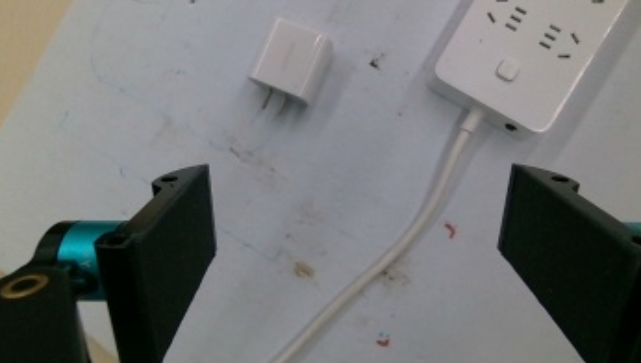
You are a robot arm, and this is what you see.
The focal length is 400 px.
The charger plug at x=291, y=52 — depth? 286 millimetres
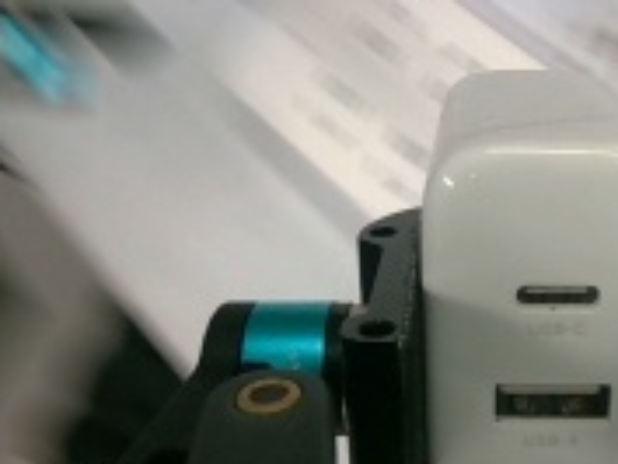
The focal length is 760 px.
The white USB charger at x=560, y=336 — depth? 86 millimetres
